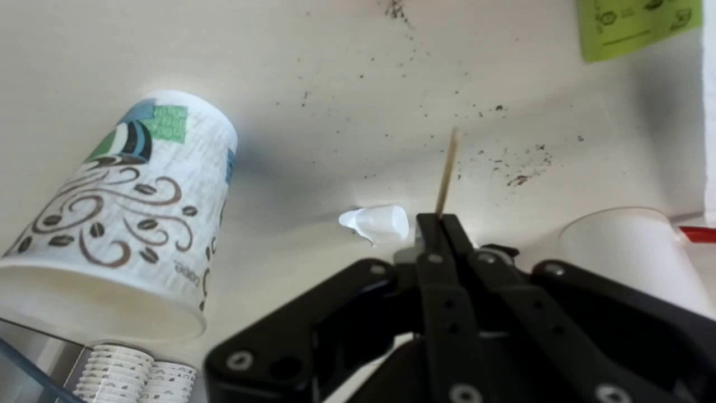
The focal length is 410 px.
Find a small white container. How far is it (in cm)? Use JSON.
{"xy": [380, 223], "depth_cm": 28.8}
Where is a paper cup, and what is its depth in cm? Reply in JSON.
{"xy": [129, 212], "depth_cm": 16.9}
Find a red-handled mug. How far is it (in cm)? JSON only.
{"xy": [632, 258], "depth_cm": 27.0}
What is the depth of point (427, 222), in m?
0.161
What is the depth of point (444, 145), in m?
0.243
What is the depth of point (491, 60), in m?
0.195
